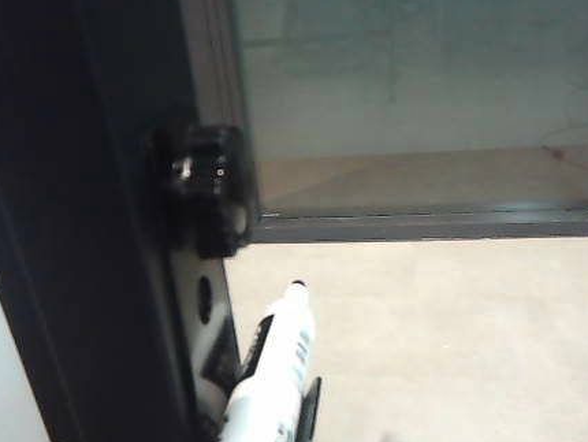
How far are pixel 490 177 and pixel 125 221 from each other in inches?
69.66

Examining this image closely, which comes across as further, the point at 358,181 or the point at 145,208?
the point at 358,181

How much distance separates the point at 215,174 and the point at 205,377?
0.128 feet

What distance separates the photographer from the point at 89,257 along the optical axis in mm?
92

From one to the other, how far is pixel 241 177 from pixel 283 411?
0.044 meters

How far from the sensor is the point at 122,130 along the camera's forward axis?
0.085 metres

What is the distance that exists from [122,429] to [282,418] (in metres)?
0.028

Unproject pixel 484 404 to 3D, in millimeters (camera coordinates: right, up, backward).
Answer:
(393, -378, -1290)

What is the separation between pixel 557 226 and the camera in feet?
5.986

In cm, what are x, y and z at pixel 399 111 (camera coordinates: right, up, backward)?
(28.1, 29.0, -165.6)

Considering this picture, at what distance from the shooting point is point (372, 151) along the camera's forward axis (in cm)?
170.1

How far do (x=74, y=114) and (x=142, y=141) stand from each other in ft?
0.035

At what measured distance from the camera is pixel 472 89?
5.385 ft

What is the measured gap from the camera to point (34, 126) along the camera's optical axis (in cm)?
8.3

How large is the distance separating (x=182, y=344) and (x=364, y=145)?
63.75 inches

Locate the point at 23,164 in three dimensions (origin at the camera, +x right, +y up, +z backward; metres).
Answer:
(-0.037, 0.008, -0.086)

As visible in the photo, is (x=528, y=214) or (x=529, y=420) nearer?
(x=529, y=420)

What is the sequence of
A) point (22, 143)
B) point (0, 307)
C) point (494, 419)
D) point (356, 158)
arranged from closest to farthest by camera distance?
point (22, 143), point (0, 307), point (494, 419), point (356, 158)

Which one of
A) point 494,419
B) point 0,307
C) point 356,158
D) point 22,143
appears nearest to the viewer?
point 22,143

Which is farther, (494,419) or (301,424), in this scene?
(494,419)

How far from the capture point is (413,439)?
3.922ft

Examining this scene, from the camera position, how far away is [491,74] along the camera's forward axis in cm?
162.8

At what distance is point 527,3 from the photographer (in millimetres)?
1552
